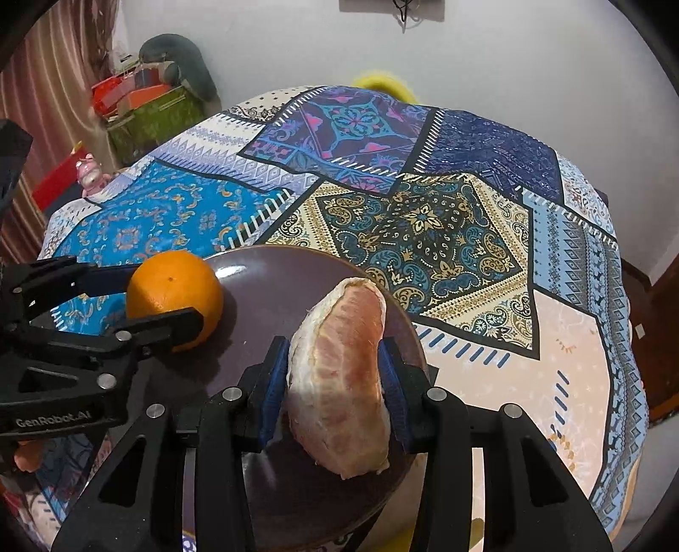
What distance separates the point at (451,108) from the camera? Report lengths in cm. Around 82.3 centimetres.
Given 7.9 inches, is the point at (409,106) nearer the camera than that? no
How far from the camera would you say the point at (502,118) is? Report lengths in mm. Approximately 752 millimetres.
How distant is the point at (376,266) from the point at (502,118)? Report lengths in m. My estimate is 1.093 metres.
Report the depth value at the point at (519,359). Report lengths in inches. Its depth is about 5.4 inches.
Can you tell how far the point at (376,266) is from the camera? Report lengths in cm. Looks like 18.8 centimetres.
